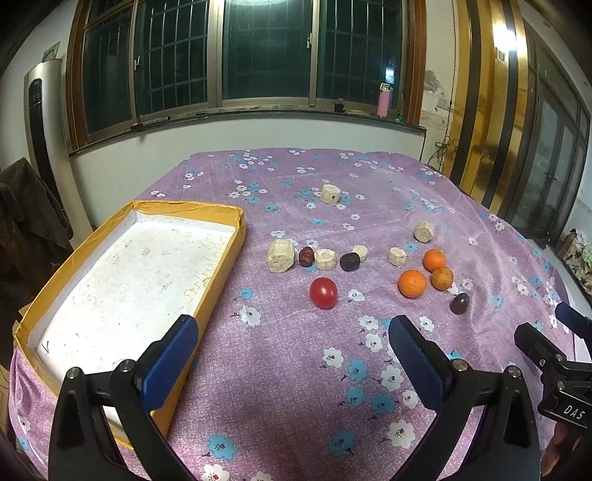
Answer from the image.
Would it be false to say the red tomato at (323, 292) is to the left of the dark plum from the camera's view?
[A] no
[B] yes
A
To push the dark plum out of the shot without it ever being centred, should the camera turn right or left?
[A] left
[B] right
A
